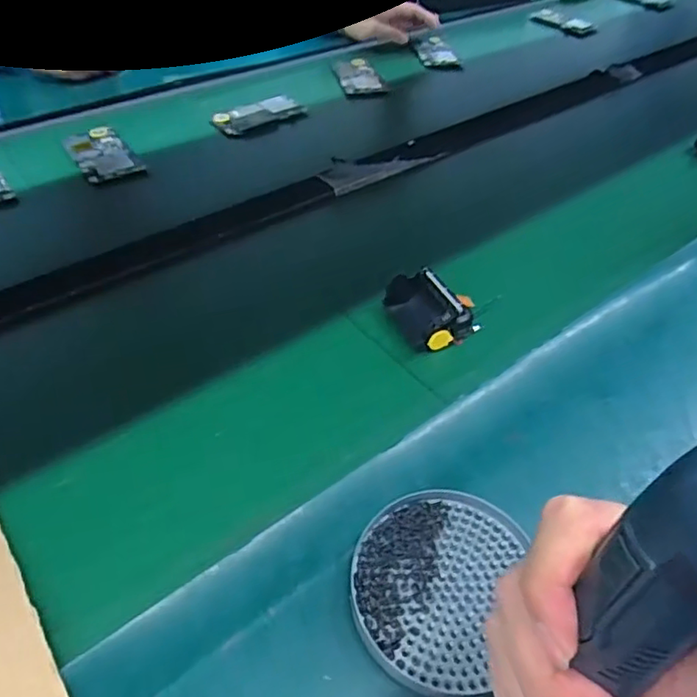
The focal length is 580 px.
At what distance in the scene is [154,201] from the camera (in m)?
0.728

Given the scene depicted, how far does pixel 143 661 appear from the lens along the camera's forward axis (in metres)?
0.321

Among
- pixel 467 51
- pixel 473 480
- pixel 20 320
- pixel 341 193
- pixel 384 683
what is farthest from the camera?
pixel 467 51

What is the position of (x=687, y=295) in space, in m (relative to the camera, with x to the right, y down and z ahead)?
(0.332, -0.052, 0.569)

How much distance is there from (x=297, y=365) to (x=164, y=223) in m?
0.357

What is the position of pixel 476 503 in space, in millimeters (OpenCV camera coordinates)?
(82, 100, 377)

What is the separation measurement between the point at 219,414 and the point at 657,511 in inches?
14.53

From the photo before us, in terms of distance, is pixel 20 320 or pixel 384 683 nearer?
pixel 384 683

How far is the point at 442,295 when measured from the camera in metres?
0.508

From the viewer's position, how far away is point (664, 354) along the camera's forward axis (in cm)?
51.0

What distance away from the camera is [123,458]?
434 millimetres

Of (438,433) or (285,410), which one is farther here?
(285,410)

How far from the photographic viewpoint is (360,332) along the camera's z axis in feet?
1.691

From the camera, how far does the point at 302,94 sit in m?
0.820

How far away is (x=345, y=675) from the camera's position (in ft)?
1.046

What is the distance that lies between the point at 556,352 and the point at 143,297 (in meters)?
0.398

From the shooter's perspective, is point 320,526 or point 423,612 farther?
point 320,526

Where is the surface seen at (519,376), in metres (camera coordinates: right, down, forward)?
(0.138, 0.022, 0.471)

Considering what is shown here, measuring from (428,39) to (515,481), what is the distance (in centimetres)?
88.8

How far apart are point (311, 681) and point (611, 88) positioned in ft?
3.205

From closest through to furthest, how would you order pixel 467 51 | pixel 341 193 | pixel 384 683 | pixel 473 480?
pixel 384 683, pixel 473 480, pixel 341 193, pixel 467 51

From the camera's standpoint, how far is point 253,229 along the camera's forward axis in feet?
2.072

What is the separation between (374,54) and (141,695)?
3.126ft
